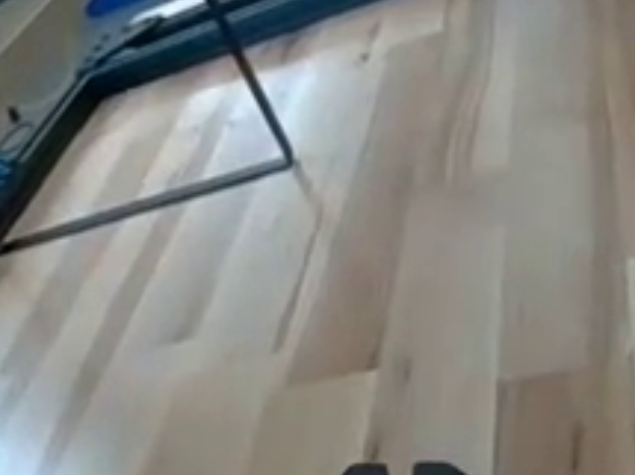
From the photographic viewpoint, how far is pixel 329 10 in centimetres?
67.1

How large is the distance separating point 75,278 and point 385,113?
18.4 cm

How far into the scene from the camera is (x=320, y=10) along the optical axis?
67.3 centimetres

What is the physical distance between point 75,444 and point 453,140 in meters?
0.218

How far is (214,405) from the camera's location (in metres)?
0.363

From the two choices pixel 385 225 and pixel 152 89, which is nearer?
pixel 385 225

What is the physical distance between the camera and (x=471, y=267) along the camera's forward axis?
36.6 centimetres

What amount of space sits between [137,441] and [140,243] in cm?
16.2

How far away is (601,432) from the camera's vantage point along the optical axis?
0.272 metres

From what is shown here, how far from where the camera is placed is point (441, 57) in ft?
1.758

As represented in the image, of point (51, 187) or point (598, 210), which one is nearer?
point (598, 210)

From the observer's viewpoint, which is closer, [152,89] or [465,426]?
[465,426]

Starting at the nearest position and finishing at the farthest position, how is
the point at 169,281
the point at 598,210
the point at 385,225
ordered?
the point at 598,210
the point at 385,225
the point at 169,281

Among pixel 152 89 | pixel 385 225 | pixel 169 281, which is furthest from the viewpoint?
pixel 152 89

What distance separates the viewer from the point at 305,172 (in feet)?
1.620

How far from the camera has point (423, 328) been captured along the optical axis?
1.139 ft

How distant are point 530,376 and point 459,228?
3.92 inches

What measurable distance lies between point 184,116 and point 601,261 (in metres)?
0.360

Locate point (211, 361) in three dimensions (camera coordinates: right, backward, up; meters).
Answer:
(-0.044, -0.390, -0.051)

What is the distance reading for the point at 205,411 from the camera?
14.24 inches

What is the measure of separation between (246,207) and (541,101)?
0.152 metres

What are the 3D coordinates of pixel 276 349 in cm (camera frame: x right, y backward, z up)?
(-1.6, -37.6, -4.5)

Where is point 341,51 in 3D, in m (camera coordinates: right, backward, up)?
(0.014, -0.608, 0.113)
